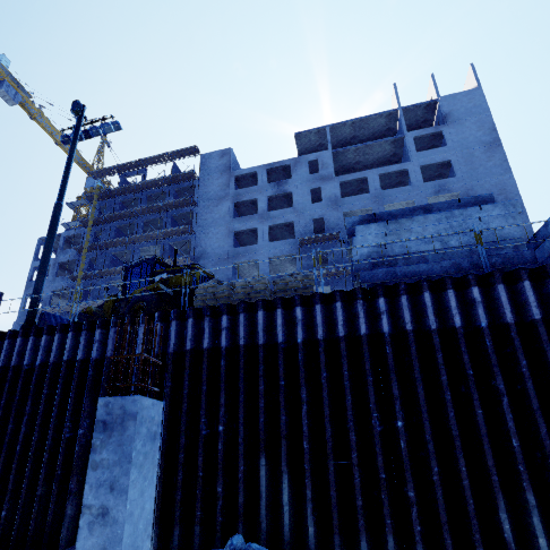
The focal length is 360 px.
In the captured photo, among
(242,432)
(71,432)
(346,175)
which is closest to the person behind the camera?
(242,432)

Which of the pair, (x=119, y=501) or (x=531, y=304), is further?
(x=531, y=304)

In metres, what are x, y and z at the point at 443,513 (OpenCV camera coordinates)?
(3.15, 4.50, 6.70)

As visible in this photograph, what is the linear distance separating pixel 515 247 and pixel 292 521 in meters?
8.33

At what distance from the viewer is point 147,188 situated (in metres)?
46.8

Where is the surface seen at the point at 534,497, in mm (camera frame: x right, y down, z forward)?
(4673, 4038, 6582)

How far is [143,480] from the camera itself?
415 cm

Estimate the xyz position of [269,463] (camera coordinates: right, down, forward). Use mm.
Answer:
(-130, 4232, 7778)

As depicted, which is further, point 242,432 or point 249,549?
point 242,432

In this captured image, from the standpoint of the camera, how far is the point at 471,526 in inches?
257

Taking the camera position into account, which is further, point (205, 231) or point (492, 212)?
point (205, 231)

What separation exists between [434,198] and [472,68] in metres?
16.8

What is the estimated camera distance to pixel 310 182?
41698mm

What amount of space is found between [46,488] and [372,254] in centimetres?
1069

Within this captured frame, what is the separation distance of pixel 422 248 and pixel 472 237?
1.21m

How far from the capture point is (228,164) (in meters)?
46.0

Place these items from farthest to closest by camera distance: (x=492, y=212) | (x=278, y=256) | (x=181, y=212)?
1. (x=181, y=212)
2. (x=278, y=256)
3. (x=492, y=212)

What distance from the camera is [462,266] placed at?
31.3ft

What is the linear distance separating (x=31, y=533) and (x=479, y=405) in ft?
35.7

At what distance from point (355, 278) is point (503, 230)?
374 cm

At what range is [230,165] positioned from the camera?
4583 centimetres

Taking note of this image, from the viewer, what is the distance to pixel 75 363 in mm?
10140

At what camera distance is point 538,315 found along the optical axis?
801cm
